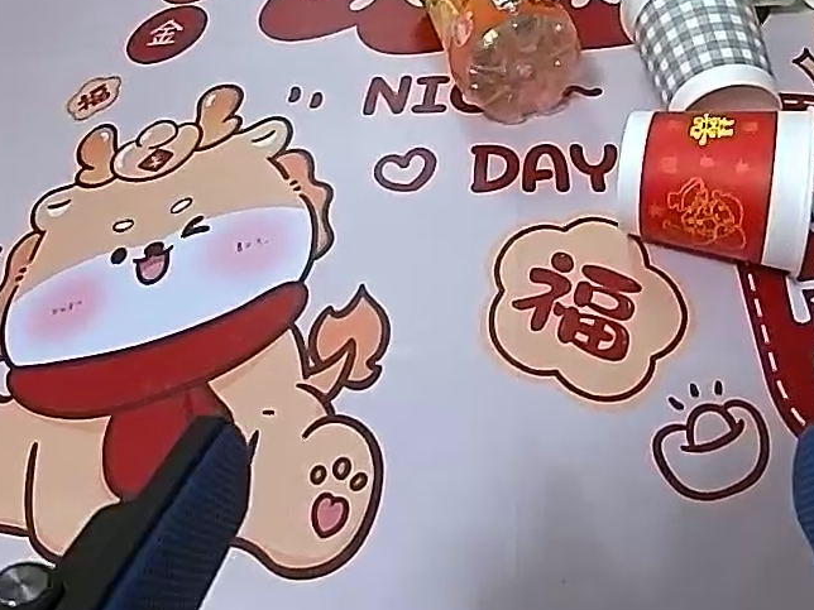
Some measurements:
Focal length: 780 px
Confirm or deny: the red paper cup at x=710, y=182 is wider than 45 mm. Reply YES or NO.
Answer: YES
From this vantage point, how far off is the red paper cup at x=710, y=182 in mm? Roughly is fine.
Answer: 293 mm
